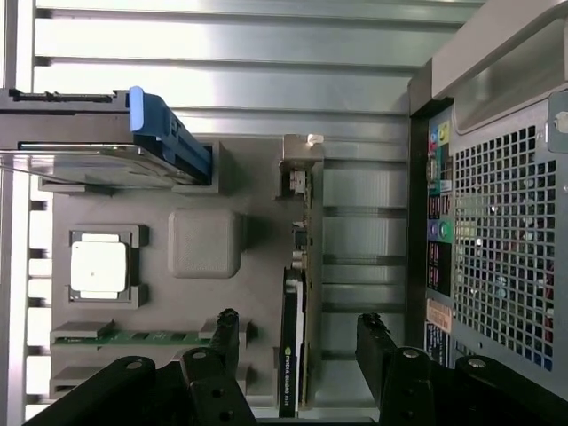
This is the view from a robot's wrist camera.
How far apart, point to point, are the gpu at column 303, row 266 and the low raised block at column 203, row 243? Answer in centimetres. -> approx 8.2 centimetres
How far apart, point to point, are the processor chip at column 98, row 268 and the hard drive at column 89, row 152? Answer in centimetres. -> approx 15.3 centimetres
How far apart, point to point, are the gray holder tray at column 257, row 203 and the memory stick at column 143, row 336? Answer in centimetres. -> approx 13.7 centimetres
